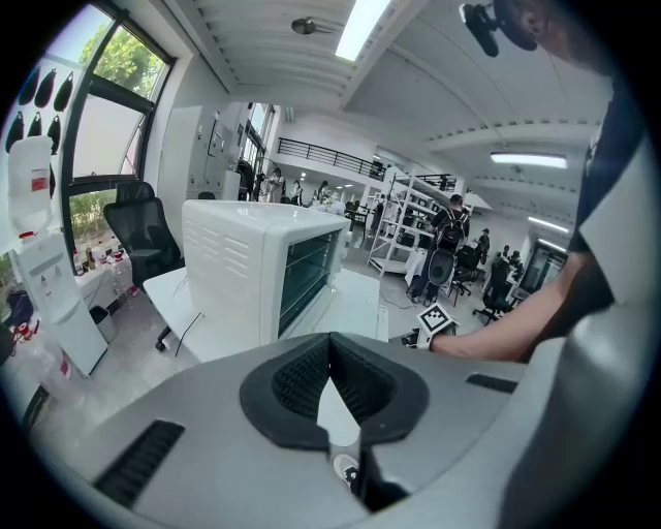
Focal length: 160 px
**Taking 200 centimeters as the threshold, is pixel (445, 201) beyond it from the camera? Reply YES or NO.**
YES

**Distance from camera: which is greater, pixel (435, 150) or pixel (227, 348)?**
Pixel (435, 150)

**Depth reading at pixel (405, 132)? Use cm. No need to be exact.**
236 centimeters

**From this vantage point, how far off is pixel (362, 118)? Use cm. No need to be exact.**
219 centimeters

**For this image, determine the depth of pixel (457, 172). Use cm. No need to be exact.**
286 centimeters

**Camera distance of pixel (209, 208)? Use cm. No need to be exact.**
21 centimeters

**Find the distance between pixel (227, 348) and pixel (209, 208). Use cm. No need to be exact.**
28 centimeters

